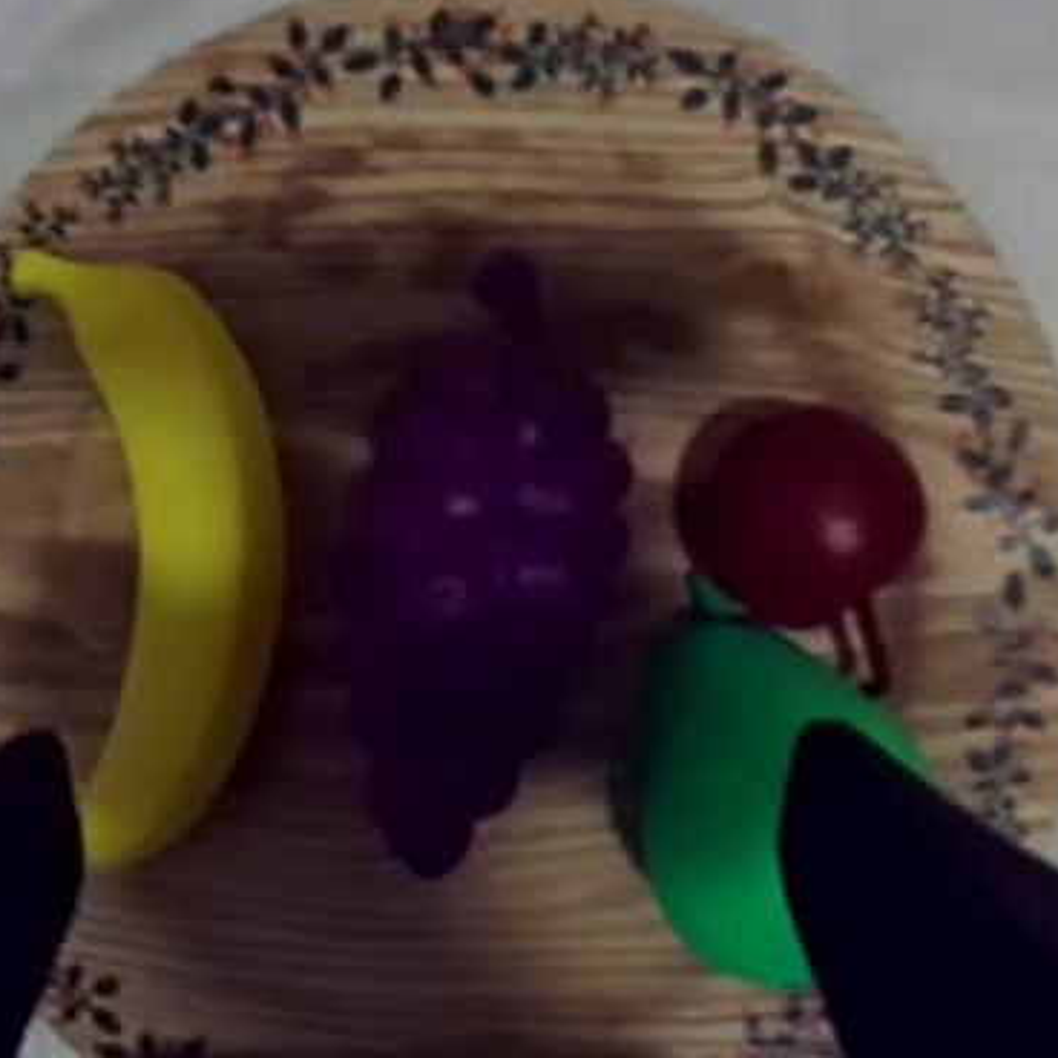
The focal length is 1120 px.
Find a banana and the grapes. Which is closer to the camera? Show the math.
Banana: at (185, 567), depth ≈ 22.6 cm
Grapes: at (478, 625), depth ≈ 20.4 cm
Depths: 20.4 < 22.6
Closer to the camera: grapes
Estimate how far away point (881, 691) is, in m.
0.236
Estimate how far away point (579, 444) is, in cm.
20.9
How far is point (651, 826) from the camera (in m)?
0.216
